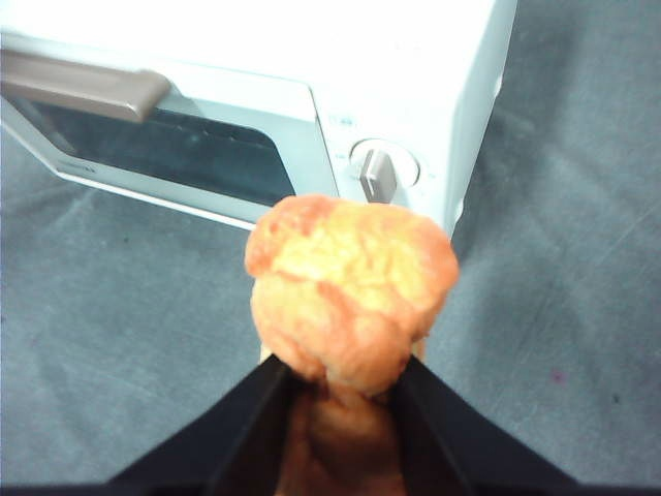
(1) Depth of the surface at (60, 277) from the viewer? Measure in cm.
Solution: around 42.2 cm
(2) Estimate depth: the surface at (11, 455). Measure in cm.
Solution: around 35.0 cm
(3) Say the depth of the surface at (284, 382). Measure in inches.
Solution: around 4.1 in
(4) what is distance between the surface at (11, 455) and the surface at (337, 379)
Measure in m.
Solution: around 0.376 m
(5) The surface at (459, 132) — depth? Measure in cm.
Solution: around 20.7 cm
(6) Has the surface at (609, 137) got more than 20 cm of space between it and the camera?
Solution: yes
